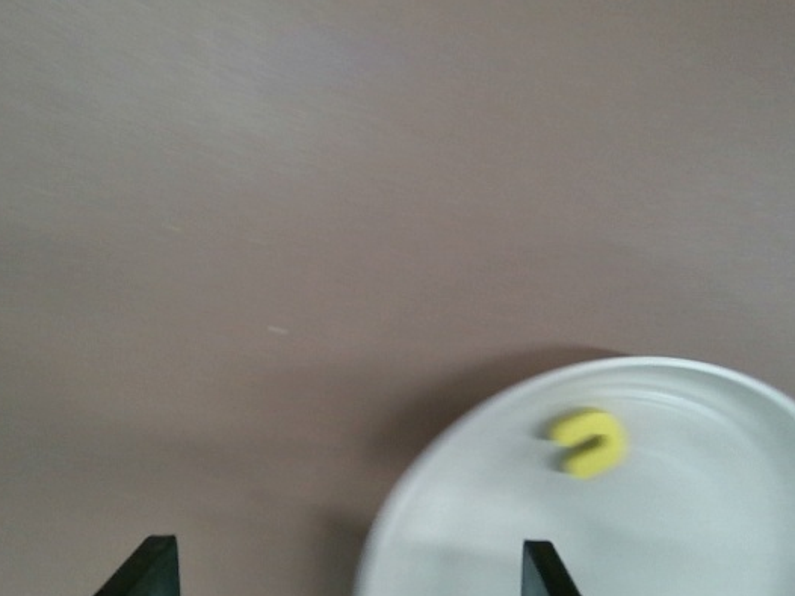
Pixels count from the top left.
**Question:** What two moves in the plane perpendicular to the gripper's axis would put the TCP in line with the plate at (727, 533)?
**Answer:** The sideways and vertical offset from the gripper's axis to the plate at (727, 533) is 14.6 centimeters right and 2.7 centimeters down.

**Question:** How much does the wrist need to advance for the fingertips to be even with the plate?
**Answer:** To be level with the plate, the gripper must still advance 6.7 centimeters.

